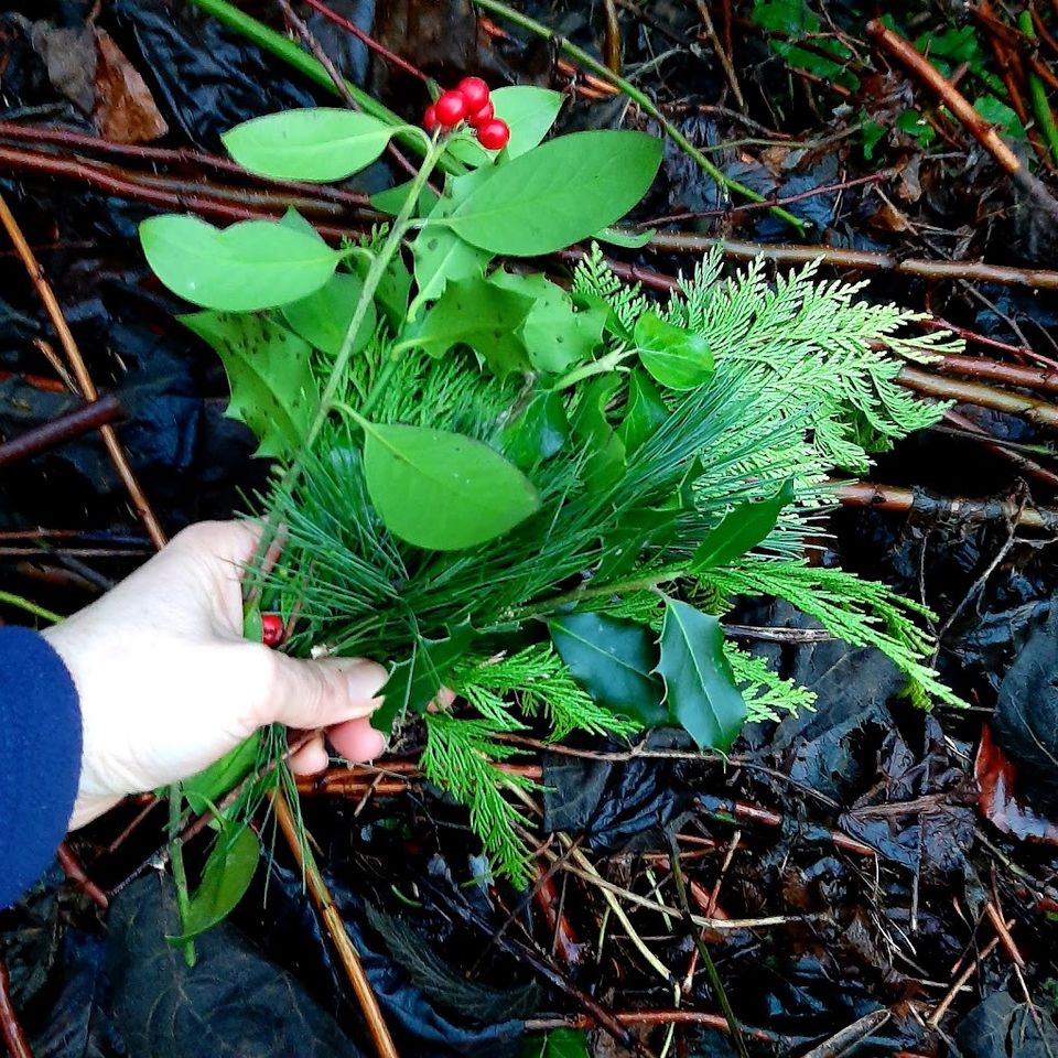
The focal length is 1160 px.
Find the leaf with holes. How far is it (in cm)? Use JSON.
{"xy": [237, 261], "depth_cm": 40.6}
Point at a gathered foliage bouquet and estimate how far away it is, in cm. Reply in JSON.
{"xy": [531, 449], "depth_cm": 43.2}
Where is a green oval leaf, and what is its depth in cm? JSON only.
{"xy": [558, 192], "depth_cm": 41.8}
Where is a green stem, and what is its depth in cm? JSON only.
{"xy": [344, 357], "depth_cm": 42.1}
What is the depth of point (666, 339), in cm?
44.6
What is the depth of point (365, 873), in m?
0.564
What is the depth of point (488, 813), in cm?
51.7
